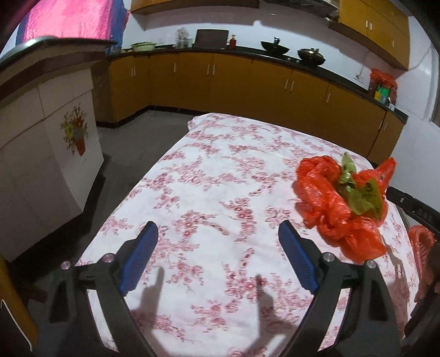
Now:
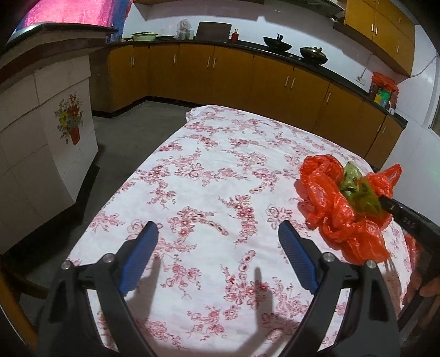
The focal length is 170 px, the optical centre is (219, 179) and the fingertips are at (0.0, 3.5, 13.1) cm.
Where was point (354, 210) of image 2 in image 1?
[350, 207]
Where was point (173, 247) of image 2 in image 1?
[178, 247]
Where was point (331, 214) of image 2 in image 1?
[327, 212]
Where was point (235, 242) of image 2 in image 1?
[235, 241]
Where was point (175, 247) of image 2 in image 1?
[180, 246]
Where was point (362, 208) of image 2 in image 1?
[358, 205]
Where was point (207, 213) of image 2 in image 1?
[208, 216]
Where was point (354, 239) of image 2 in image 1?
[351, 236]
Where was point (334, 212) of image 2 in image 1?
[329, 210]
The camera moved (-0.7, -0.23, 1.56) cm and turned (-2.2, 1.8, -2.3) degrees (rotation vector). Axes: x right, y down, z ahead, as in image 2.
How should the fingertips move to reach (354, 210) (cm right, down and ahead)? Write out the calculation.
In image 1: (350, 207)
Lens distortion: too large to triangulate
Depth ≈ 16.1 cm
Right of the camera ≈ 17.2 cm
Down from the camera ≈ 3.9 cm
From the fingertips = (right, down, depth) − fingertips = (17.2, 3.9, 16.1) − (0.0, 3.5, 13.1) = (17.2, 0.4, 3.0) cm
Would the fingertips close on that exact spot? no
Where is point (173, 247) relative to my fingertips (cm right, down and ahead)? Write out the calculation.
In image 1: (178, 247)
Lens distortion: small
With the camera's turn undone = (178, 247) rotated by (2.2, -1.8, 2.3) degrees = (170, 238)
Shift in y = 238 − 247 = -9 px, too small to triangulate
Depth ≈ 14.8 cm
Right of the camera ≈ -4.3 cm
Down from the camera ≈ 6.5 cm
From the fingertips = (right, down, depth) − fingertips = (-4.3, 6.5, 14.8) − (0.0, 3.5, 13.1) = (-4.3, 3.0, 1.7) cm
Would the fingertips close on that exact spot? no
